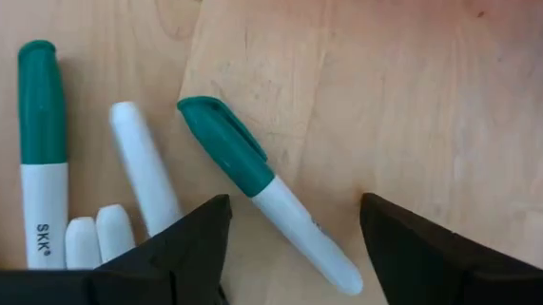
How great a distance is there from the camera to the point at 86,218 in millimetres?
96

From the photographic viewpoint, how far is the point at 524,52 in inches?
4.41

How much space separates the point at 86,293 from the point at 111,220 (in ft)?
0.22

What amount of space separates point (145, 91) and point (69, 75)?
0.02m

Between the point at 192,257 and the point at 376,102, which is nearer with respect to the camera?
the point at 192,257

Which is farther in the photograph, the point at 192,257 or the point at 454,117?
the point at 454,117

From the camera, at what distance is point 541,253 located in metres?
0.12

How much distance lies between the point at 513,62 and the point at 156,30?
0.12 meters

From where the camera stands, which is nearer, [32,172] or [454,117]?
[32,172]

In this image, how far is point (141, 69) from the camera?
0.10m

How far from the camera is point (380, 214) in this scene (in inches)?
3.57

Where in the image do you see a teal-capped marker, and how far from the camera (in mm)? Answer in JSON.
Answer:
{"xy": [265, 192], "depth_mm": 96}

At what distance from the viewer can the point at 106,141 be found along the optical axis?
99mm

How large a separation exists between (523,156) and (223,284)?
0.387 feet

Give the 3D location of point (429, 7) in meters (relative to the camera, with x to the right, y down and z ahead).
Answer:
(0.054, -0.050, 0.107)

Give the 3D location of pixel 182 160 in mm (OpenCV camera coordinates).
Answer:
(-30, 3, 102)

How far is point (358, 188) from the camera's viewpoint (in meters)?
0.11

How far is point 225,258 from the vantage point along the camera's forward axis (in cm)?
10.4
